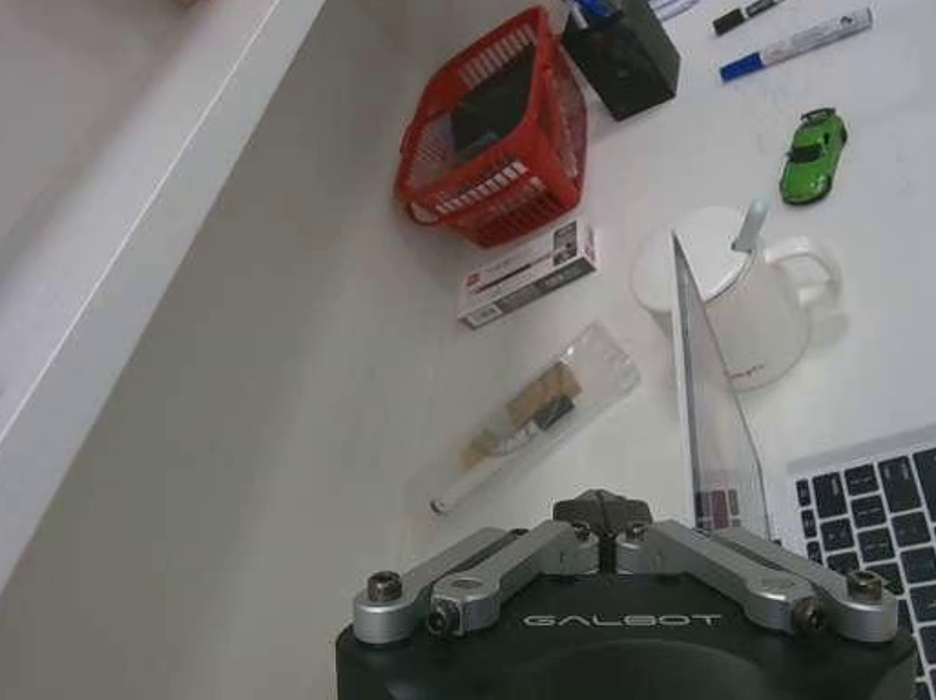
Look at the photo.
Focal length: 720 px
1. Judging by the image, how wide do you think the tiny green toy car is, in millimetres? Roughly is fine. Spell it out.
Thirty-seven millimetres
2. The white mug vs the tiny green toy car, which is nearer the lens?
The white mug
